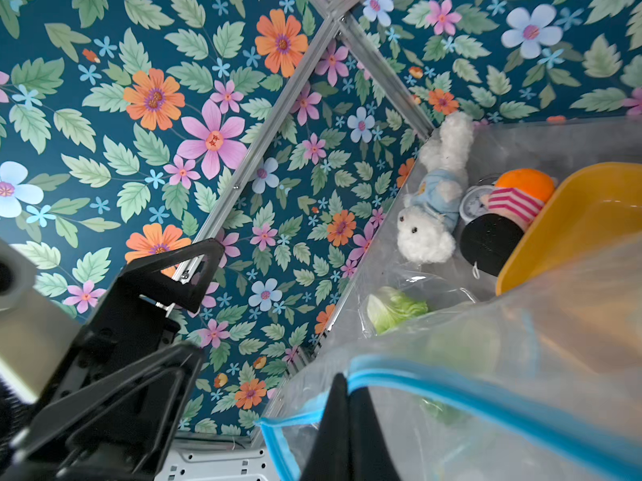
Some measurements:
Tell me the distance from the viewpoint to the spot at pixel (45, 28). 17.7in
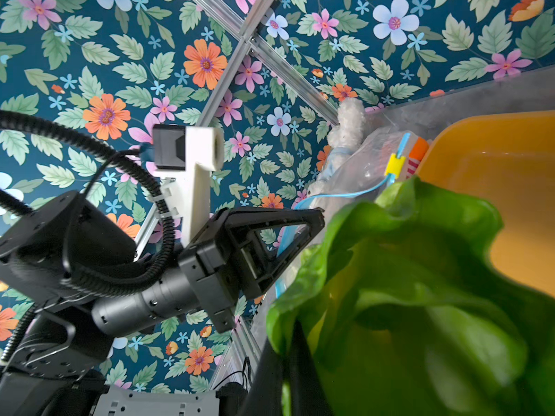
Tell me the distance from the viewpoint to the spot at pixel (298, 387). 2.4in
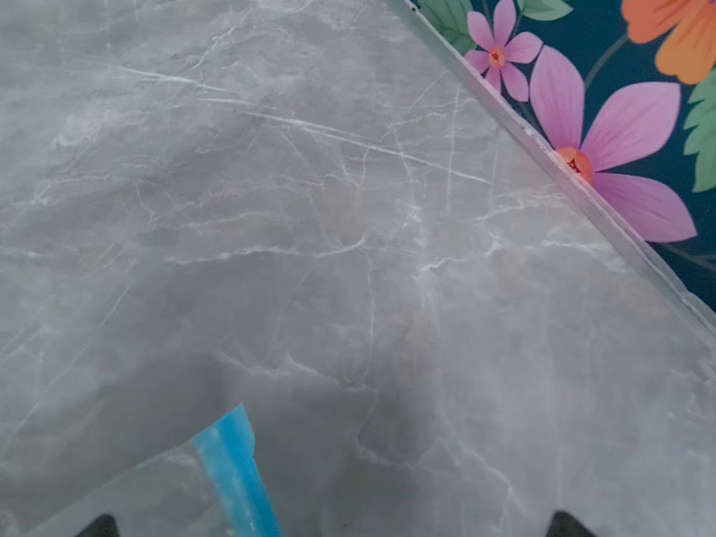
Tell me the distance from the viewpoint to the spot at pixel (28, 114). 7.4in
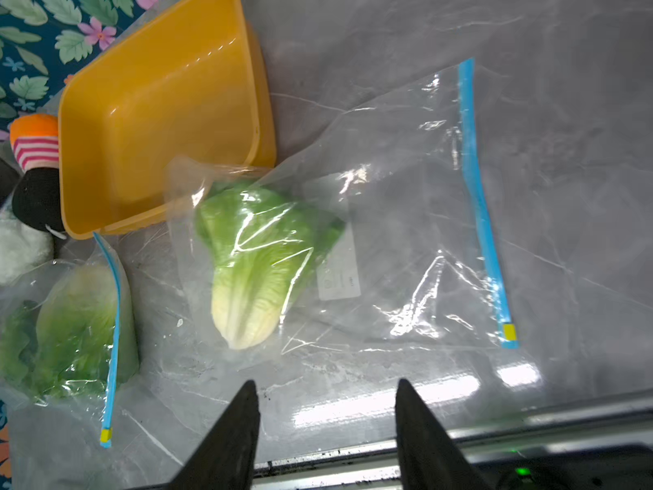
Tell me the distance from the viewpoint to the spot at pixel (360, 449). 12.0in
